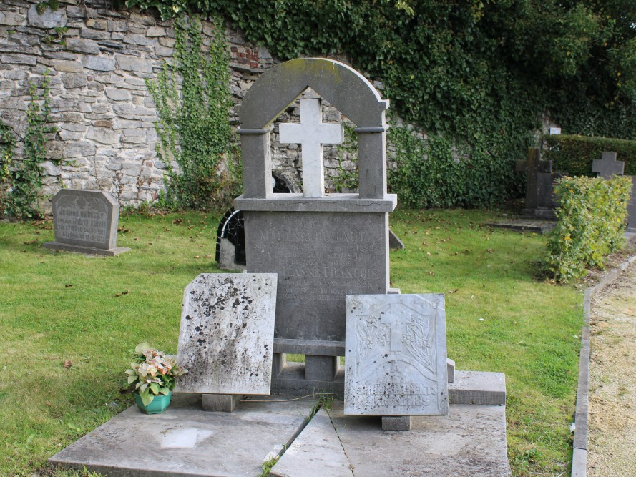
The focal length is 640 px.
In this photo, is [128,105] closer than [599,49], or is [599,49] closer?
[128,105]

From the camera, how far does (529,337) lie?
6.14 metres

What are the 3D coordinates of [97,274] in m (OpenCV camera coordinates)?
(-2.70, 0.44, 7.84)

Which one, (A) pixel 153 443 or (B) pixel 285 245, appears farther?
(B) pixel 285 245

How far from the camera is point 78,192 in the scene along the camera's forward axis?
9136 mm

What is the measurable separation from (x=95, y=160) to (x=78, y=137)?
49 cm

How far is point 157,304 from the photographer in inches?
265

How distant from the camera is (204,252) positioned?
9299 millimetres

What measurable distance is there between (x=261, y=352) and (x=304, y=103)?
175 cm

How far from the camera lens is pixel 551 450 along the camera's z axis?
13.5ft

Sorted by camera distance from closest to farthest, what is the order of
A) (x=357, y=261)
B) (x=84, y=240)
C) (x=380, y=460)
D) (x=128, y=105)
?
1. (x=380, y=460)
2. (x=357, y=261)
3. (x=84, y=240)
4. (x=128, y=105)

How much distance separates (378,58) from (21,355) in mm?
10246

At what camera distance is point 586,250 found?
28.4 ft

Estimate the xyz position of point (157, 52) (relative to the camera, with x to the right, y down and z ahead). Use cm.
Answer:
(-299, -345, 1189)

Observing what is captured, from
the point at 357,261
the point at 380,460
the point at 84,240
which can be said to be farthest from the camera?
the point at 84,240

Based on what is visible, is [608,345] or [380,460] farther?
[608,345]

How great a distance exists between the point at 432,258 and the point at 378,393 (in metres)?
5.64

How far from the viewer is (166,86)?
12.1 meters

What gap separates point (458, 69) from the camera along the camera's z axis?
1421 cm

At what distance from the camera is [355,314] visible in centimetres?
430

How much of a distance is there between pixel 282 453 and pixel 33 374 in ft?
7.57

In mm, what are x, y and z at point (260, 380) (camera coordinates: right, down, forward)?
(-384, 939, 4255)

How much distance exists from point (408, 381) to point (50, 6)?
9693mm
